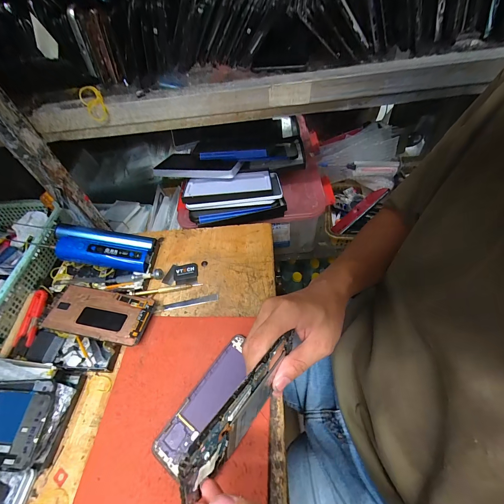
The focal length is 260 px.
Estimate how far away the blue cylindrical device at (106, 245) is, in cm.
44.0
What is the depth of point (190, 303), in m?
0.406
